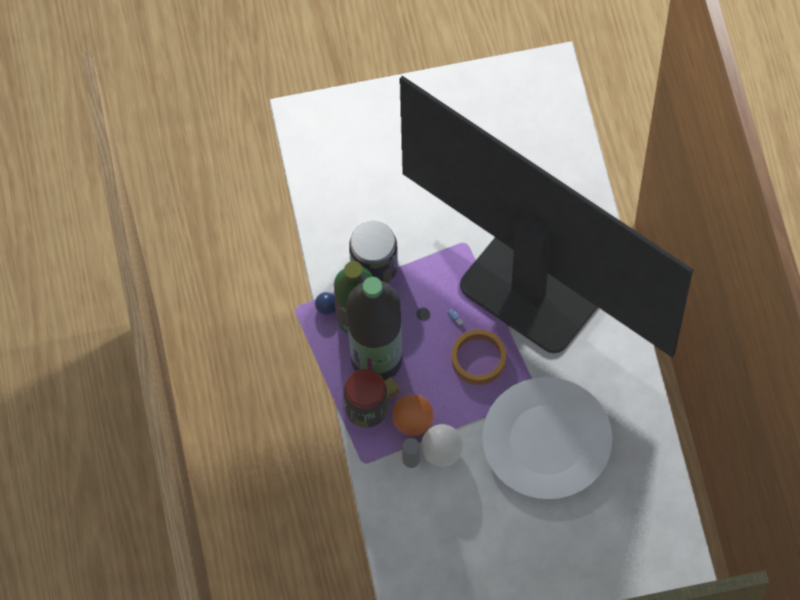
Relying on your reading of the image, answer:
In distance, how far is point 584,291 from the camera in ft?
14.51

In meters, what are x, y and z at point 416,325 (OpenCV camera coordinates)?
(0.028, 0.044, 4.544)

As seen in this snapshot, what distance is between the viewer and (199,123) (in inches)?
224.18

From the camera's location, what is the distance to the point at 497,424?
14.626 feet

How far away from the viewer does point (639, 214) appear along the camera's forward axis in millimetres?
5500

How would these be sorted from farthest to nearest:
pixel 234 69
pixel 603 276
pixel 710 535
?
1. pixel 234 69
2. pixel 710 535
3. pixel 603 276

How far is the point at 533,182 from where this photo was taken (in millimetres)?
4202

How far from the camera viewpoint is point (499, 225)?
174.72 inches

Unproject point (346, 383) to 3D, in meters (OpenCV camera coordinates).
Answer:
(-0.089, 0.139, 4.395)

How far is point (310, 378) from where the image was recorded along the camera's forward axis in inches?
214.82

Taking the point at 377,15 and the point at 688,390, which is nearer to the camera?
the point at 688,390

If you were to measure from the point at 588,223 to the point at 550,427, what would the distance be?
43.6 centimetres

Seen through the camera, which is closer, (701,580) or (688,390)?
(701,580)

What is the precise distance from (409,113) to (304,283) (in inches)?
50.37

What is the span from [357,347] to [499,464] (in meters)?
0.31

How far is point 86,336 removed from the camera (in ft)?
18.05

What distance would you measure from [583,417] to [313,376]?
1.11m
